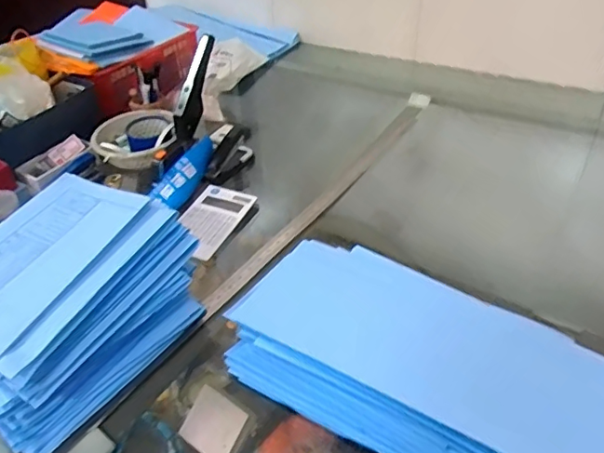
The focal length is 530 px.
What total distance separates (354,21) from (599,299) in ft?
3.760

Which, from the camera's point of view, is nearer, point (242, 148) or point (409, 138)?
point (242, 148)

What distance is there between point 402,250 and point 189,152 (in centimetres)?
116.3

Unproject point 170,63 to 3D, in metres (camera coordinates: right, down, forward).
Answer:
(-0.332, -0.412, 1.308)

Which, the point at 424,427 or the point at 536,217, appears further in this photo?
the point at 536,217

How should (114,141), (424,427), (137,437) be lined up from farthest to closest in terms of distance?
(137,437), (114,141), (424,427)

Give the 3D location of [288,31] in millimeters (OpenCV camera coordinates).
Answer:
(-41, -603, 1618)

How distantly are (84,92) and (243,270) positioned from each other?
0.643 metres

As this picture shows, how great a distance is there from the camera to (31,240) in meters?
0.719

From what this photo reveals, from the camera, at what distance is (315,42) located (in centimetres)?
162.0

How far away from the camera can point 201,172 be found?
1041 millimetres

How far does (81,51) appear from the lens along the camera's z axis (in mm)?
1200

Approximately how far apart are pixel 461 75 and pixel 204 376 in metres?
1.149

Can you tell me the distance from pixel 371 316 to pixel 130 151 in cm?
59.9

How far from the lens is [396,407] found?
2.099ft

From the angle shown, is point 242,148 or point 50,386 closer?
point 50,386

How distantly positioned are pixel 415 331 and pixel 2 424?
1.888ft

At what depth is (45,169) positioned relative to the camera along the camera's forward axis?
1101 mm

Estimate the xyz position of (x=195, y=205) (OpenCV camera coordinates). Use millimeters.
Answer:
(-201, -41, 990)

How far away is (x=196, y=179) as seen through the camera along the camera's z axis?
1039 millimetres

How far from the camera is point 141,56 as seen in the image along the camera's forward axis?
3.997ft

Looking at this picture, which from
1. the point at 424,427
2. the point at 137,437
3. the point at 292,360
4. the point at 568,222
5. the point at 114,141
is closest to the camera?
the point at 424,427

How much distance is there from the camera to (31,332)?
0.611 meters
